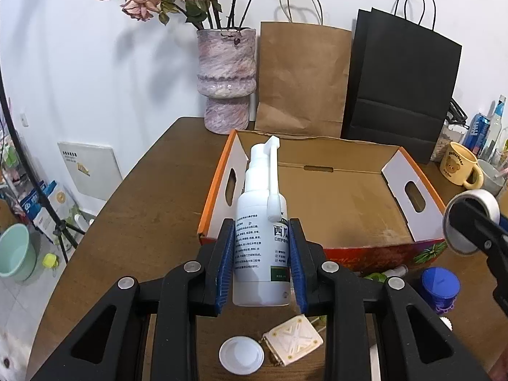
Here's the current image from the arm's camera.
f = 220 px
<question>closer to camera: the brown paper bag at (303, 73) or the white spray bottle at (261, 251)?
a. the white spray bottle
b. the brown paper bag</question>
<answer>a.</answer>
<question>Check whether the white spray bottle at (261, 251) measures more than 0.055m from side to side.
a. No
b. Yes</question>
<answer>a.</answer>
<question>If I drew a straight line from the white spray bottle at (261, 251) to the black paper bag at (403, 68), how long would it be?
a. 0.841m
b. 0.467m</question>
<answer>b.</answer>
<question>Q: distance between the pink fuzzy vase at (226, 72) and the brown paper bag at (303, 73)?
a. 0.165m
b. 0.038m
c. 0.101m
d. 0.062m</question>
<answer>a.</answer>
